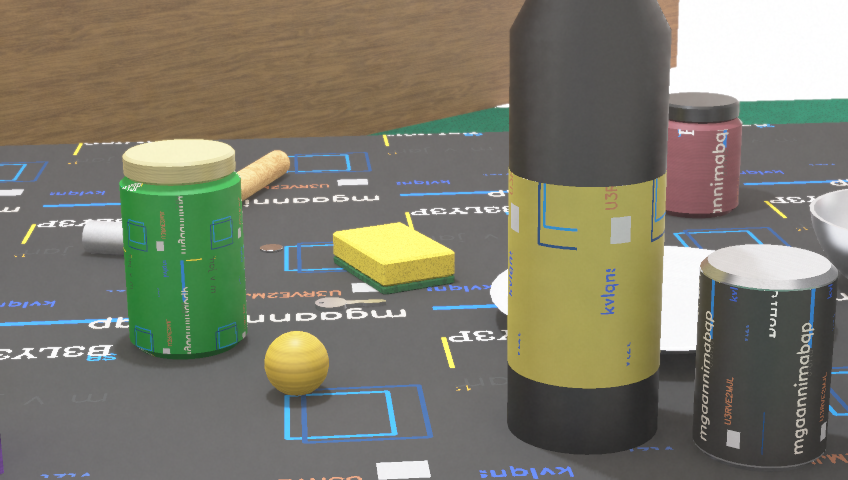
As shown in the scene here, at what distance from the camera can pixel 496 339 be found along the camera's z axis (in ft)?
3.407

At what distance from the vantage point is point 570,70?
798 mm

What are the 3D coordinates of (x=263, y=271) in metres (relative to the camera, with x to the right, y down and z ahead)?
(-0.125, 0.025, 1.191)

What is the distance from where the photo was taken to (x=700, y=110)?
4.255 feet

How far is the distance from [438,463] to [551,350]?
0.291ft

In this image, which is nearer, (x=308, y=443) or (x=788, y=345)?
(x=788, y=345)

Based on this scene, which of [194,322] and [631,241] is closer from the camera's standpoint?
[631,241]

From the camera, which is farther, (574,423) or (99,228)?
(99,228)

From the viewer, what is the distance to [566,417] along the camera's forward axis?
2.797ft

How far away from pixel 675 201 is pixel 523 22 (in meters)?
0.538

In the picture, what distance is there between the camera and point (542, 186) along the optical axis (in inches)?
32.40

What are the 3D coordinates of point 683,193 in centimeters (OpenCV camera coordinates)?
(22.4, -4.0, 131.7)

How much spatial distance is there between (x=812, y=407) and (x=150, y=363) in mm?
427

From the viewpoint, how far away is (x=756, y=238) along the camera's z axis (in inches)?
49.83

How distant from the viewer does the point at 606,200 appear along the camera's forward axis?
81.5 cm

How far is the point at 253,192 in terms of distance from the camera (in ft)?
4.600

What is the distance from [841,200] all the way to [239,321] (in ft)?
1.569
